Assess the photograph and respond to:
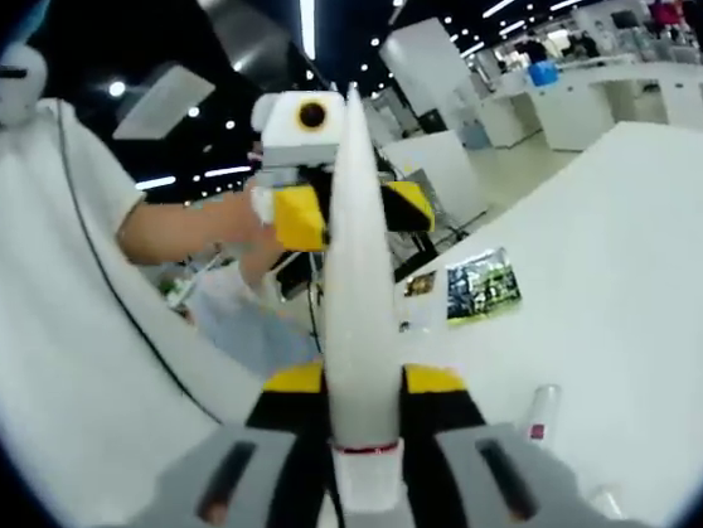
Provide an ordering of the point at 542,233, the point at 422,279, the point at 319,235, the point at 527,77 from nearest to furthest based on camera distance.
the point at 319,235 → the point at 542,233 → the point at 422,279 → the point at 527,77

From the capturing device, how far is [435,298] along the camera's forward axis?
0.434m

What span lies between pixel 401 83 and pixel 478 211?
345.3 centimetres

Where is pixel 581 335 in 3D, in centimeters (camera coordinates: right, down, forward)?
(25.9, 8.8, 20.7)

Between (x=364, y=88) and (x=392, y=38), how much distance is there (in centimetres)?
126.0

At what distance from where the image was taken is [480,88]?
109.25 inches

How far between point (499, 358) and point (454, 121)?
14.628ft

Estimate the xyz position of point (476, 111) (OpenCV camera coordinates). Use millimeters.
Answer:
(1754, -2141, 2958)

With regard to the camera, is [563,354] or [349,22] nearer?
[563,354]

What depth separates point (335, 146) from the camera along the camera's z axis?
0.615 feet

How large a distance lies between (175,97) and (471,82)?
12.167ft

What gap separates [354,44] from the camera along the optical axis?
3357 millimetres

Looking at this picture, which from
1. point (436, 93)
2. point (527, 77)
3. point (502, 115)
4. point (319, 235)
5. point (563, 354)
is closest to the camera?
point (319, 235)

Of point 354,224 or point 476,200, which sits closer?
point 354,224

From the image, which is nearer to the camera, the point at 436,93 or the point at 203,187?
the point at 436,93

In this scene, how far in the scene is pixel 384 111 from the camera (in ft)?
14.565

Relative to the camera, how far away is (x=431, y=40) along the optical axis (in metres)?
3.126

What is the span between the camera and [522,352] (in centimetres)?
25.2

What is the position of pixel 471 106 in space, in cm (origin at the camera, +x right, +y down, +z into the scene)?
(174.8, -230.1, 307.0)

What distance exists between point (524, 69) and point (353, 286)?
330.1cm

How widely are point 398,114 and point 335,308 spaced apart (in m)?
5.293

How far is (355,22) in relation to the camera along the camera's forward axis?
269.9 cm

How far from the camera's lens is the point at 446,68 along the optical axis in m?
3.304
